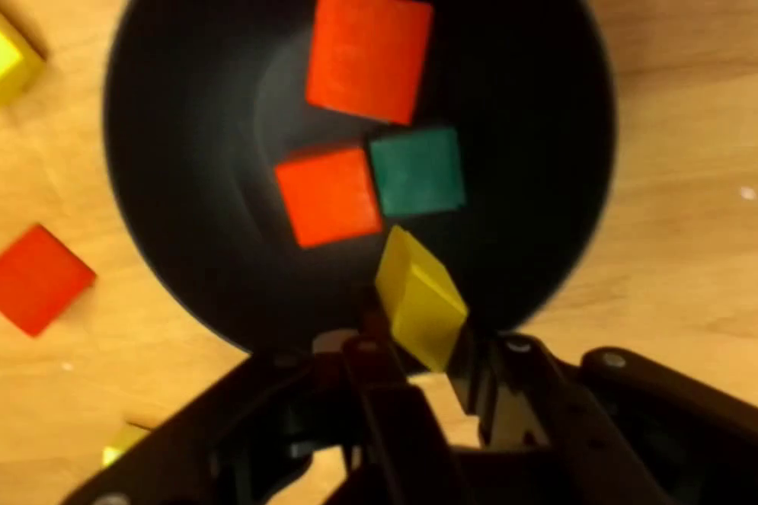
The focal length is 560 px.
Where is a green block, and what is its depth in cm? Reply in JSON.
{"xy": [417, 170], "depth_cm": 22.1}
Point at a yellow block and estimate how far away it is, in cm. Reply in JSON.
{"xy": [425, 300], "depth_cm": 15.1}
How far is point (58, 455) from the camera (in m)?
0.37
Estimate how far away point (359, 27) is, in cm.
19.4
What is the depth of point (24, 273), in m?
0.28
